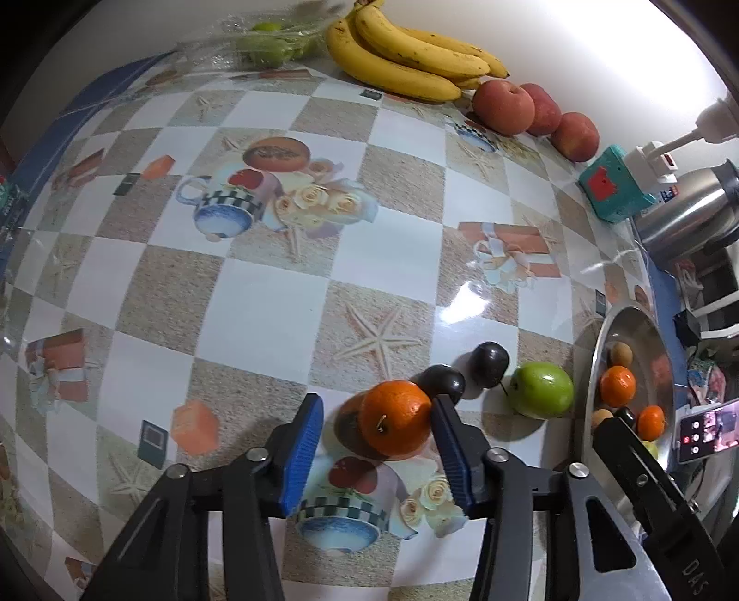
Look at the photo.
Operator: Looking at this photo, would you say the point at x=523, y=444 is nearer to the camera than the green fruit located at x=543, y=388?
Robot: No.
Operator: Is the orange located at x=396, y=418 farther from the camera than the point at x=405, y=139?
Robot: No.
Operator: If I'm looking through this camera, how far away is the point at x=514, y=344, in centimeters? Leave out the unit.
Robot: 18.0
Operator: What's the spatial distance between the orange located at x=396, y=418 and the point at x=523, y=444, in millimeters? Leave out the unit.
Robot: 111
